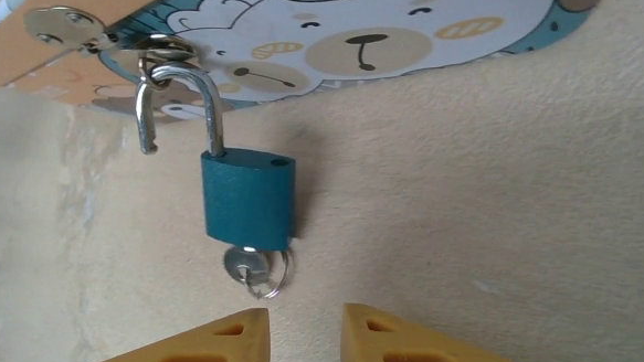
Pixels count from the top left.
In the frame, are the gripper jaws left or right of the padlock at pixel [249, 198]?
Answer: Right.
Which direction, right or left, gets the padlock at pixel [249, 198] over to the orange LOVE box at pixel [394, 8]?
Answer: Right.
To head to the padlock at pixel [249, 198], should the orange LOVE box at pixel [394, 8] move down or up in the image?
Answer: Down.
What horizontal direction, left or right, takes the key at pixel [243, 266] to the orange LOVE box at pixel [394, 8] in this picture?
Answer: Right.
Does moving the orange LOVE box at pixel [394, 8] to where the key at pixel [243, 266] is mean moving it farther from the camera or closer to the camera?
Answer: Farther.
To get the key at pixel [243, 266] to the padlock at pixel [249, 198], which way does it have to go in the frame: down or up?
Answer: Up.
